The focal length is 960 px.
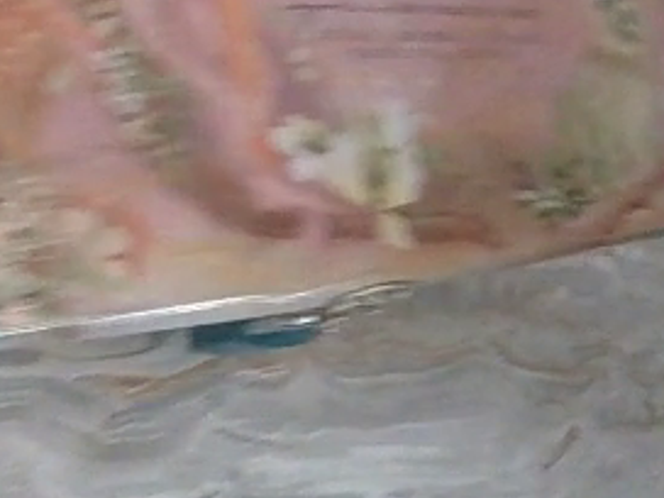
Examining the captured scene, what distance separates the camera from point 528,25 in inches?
9.32

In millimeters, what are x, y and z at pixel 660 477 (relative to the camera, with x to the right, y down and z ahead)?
(126, 88, 372)

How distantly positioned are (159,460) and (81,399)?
2.8 centimetres

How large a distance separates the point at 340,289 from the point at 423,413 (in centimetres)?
12.8

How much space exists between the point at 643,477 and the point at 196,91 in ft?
0.860

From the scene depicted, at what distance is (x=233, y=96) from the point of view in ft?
0.604

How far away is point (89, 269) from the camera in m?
0.159

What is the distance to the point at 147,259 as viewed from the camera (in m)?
0.166

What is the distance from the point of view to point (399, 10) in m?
0.213

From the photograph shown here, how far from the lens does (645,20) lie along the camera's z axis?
0.263m

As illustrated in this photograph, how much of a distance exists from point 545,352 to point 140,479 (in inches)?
6.35

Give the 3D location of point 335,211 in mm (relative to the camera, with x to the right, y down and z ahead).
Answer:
(0, -7, 193)

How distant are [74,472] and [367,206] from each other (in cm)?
10.6

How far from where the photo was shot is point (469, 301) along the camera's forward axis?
0.328 m

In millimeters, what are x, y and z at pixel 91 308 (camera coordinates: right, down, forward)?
(-40, 10, 158)

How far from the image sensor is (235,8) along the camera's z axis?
187 mm

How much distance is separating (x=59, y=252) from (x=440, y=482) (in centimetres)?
18.7

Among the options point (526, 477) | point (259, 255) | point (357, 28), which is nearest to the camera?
point (259, 255)

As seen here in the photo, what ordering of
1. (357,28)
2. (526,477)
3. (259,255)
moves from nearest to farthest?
(259,255) → (357,28) → (526,477)

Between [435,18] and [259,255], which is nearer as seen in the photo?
[259,255]

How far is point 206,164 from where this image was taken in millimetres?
177
